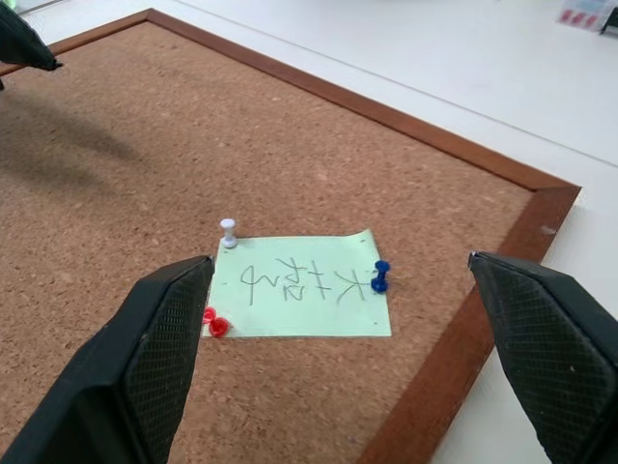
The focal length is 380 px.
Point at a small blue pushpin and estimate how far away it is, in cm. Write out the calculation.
Pixel: (379, 282)
Endpoints: (378, 292), (381, 260)
Size in the image = √((381 - 378)² + (292 - 260)²) = 32 px
Real size ≈ 1.4 cm
Distance from the camera = focal length × real size / size in the image = 380 × 1.4 / 32 = 16.6 cm
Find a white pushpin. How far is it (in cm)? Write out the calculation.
Pixel: (228, 241)
Endpoints: (227, 218), (229, 247)
Size in the image = √((229 - 227)² + (247 - 218)²) = 29 px
Real size ≈ 1.4 cm
Distance from the camera = focal length × real size / size in the image = 380 × 1.4 / 29 = 18.3 cm
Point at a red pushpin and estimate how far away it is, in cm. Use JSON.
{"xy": [219, 326], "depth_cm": 15.0}
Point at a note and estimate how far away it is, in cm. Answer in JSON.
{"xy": [277, 285], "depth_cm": 16.5}
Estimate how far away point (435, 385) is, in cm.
13.7
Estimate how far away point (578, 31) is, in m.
0.356
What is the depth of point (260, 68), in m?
0.285
